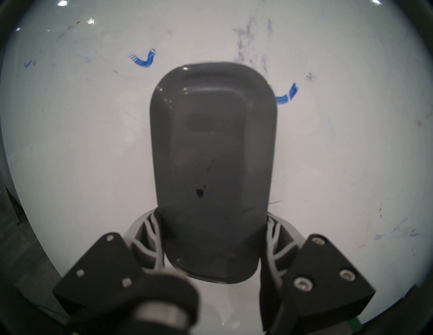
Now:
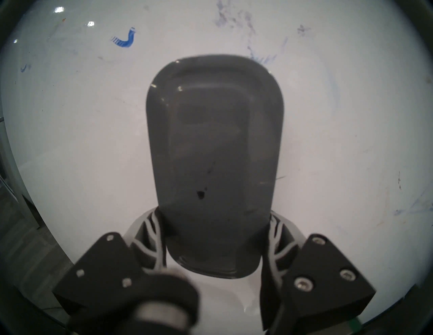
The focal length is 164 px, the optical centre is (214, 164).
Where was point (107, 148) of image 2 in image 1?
[110, 159]
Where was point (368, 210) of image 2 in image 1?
[350, 234]
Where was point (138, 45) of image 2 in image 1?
[157, 68]
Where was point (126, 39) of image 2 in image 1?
[145, 59]
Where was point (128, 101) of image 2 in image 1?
[140, 118]
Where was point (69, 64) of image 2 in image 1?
[80, 70]
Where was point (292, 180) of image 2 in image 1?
[285, 205]
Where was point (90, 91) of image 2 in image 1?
[100, 102]
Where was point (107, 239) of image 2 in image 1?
on the gripper
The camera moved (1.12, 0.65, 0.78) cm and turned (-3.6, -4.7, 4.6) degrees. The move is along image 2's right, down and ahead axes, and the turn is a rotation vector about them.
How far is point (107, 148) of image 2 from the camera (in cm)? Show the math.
In image 1: (110, 159)
Lens distortion: too large to triangulate
Depth: about 12.0 cm
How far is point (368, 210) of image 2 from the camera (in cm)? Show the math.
In image 1: (350, 234)
Lens distortion: too large to triangulate
Depth: about 8.7 cm
